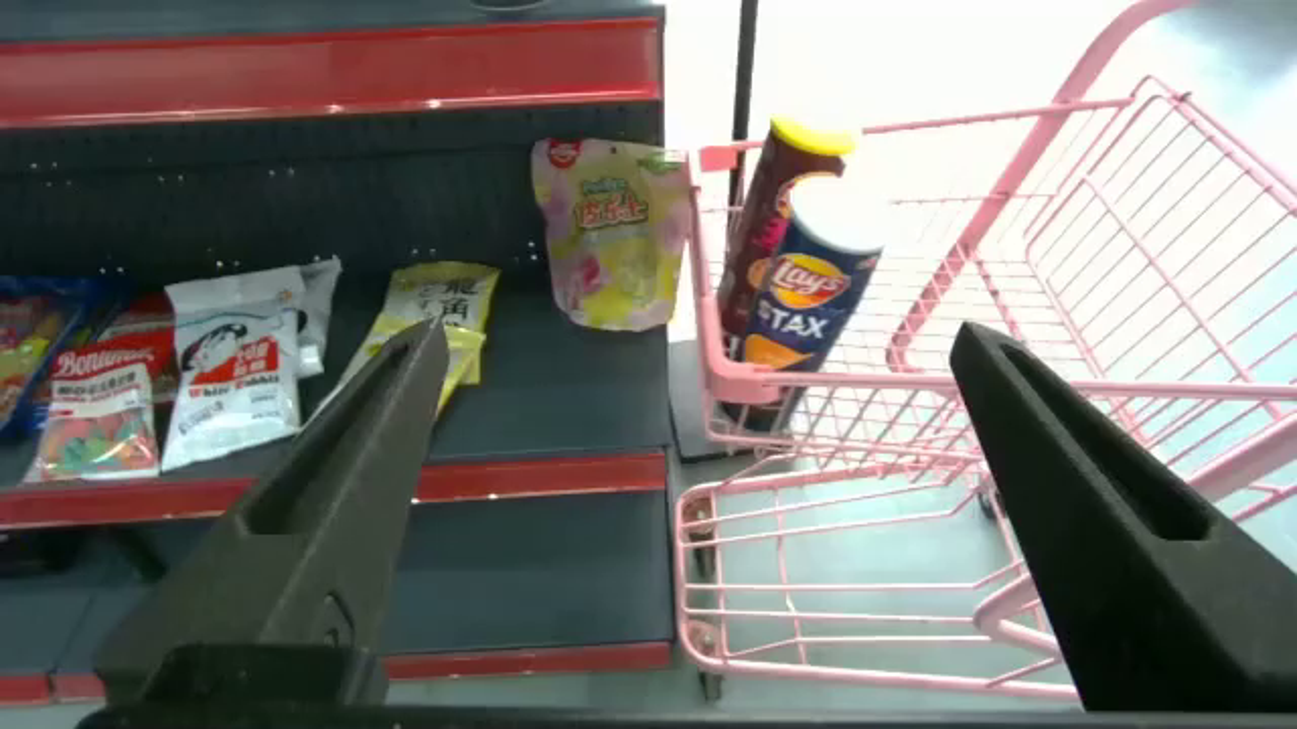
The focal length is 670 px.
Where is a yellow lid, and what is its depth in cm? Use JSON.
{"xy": [831, 142], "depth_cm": 46.5}
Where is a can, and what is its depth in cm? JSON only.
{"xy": [817, 272], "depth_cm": 41.8}
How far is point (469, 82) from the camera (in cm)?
34.9
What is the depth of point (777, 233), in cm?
51.3
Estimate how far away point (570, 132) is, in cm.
69.6
